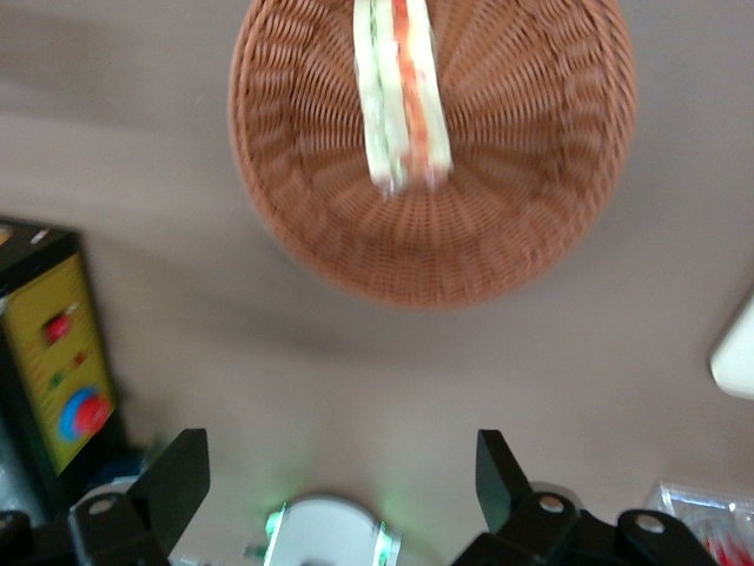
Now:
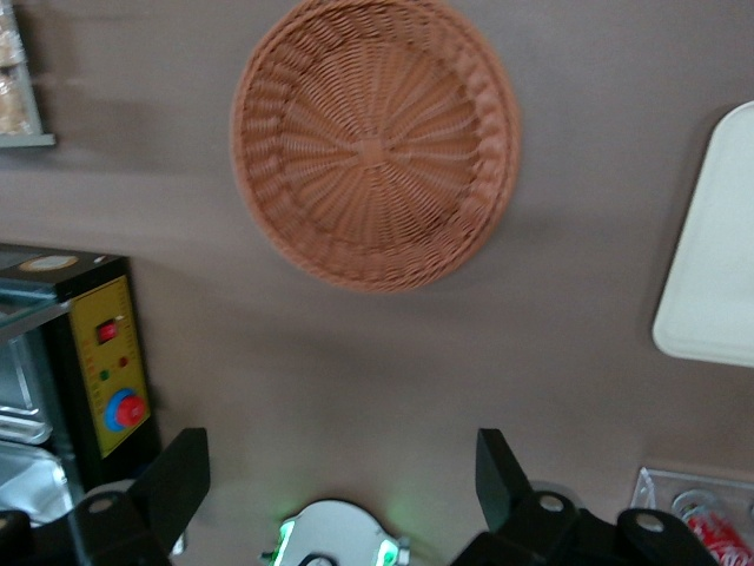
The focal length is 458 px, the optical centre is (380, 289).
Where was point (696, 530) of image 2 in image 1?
[712, 553]
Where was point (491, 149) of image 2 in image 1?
[583, 146]
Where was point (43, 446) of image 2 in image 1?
out of view
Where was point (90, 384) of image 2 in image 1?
[38, 395]
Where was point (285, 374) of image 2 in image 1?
[280, 375]
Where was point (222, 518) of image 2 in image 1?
[199, 507]
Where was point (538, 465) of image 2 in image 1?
[553, 477]
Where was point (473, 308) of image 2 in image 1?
[513, 322]
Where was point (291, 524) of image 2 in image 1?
[278, 519]
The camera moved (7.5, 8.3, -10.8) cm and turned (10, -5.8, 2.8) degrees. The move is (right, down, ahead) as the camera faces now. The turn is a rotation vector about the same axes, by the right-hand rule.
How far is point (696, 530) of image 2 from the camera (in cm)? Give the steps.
In image 1: (712, 553)
Lens distortion: small
Without the rotation = (712, 553) rotated by (-10, 5.8, -2.8) degrees = (860, 683)
Disparity in x = 860 - 696 = 164 px
Pixels from centre = 860 - 380 = 480 px
Depth = (focal length * move right - pixels from centre * move ahead) / disparity = (458 * 7.5 - 480 * (-10.8)) / 164 = (3435 - (-5184)) / 164 = 8619 / 164 = 52.6 cm
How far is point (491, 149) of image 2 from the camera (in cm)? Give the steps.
In image 1: (583, 146)
Lens distortion: small
Without the rotation = (583, 146) rotated by (-10, 5.8, -2.8) degrees = (626, 214)
Disparity in x = 626 - 491 = 135 px
Pixels from centre = 626 - 380 = 246 px
Depth = (focal length * move right - pixels from centre * move ahead) / disparity = (458 * 7.5 - 246 * (-10.8)) / 135 = (3435 - (-2656.8)) / 135 = 6091.8 / 135 = 45.1 cm
